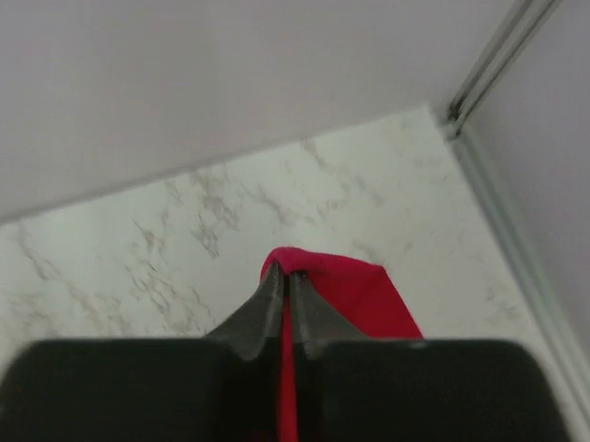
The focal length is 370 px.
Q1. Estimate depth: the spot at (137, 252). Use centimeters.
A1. 49.2cm

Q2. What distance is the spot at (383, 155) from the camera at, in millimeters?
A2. 535mm

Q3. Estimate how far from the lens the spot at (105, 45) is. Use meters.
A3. 0.310m

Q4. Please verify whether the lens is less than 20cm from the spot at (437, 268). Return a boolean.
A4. false

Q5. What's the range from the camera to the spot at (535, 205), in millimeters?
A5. 492mm

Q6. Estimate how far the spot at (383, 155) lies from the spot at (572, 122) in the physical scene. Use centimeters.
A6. 22.2cm

